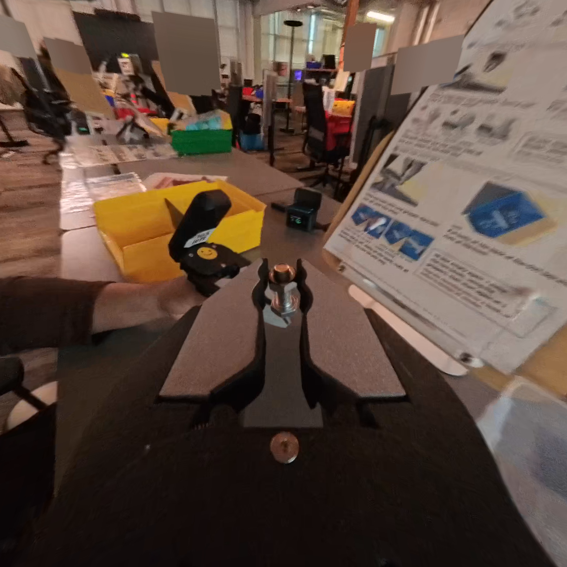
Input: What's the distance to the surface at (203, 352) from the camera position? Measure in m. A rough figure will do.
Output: Approximately 0.08 metres.
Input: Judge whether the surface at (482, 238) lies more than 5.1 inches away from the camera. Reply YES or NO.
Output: YES
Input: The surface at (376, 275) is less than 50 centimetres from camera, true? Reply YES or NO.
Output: YES
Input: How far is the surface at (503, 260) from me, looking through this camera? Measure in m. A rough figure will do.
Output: Looks like 0.26 metres.
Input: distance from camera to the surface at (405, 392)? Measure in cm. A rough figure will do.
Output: It's roughly 6 centimetres from the lens.
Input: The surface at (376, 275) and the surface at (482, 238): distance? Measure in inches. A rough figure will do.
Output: 5 inches or so.
